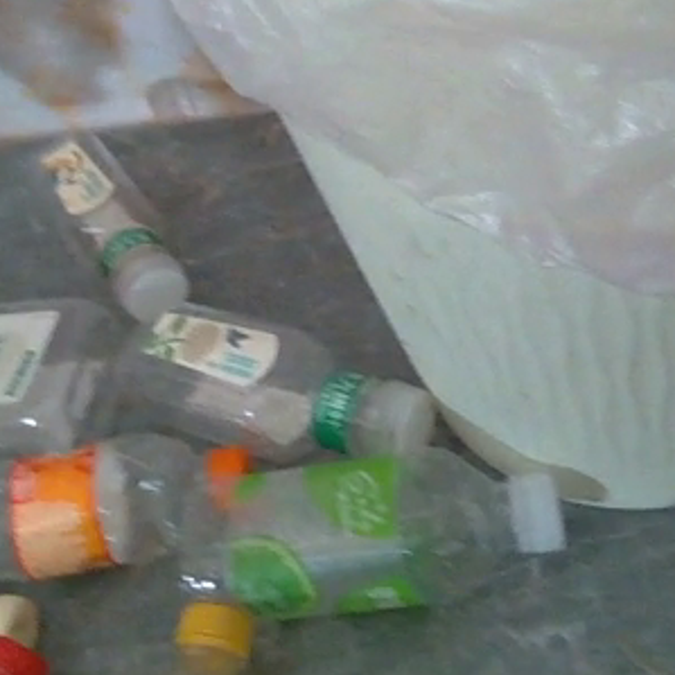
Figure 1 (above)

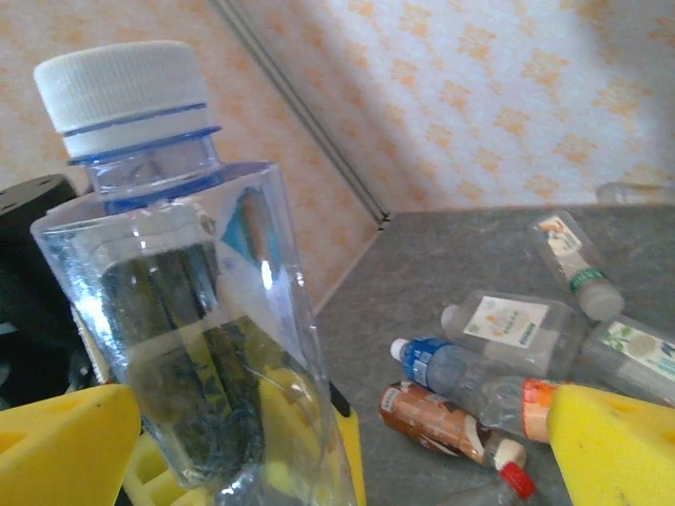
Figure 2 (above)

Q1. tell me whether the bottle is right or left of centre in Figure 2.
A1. right

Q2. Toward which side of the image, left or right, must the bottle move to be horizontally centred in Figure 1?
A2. right

